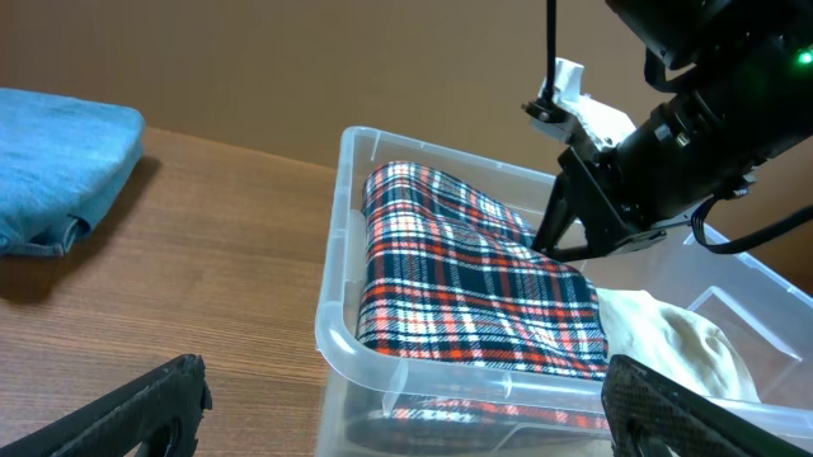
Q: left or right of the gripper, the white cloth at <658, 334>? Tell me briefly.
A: Confirmed: right.
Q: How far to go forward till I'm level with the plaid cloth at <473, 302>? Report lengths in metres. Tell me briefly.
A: Something like 0.13m.
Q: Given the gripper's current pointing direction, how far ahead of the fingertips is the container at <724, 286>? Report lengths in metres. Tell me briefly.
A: About 0.26m along the axis.
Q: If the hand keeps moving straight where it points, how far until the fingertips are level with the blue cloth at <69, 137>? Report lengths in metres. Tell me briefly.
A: 0.31m more.
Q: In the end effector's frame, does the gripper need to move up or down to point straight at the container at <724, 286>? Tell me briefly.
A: It's down in the gripper's frame.
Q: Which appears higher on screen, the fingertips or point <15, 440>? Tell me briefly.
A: The fingertips are higher in the camera image.
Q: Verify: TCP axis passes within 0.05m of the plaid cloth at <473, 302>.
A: no
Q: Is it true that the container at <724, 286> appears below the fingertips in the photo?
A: No.
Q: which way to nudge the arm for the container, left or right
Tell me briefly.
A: Right, no doubt.
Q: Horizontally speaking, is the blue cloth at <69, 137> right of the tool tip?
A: no
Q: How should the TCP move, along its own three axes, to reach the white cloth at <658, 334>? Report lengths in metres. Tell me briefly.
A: Move the gripper 0.21m right, 0.16m down and 0.20m forward.
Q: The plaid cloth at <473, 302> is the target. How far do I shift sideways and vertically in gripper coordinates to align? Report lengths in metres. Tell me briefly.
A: The gripper should go 0.04m right and 0.08m down.
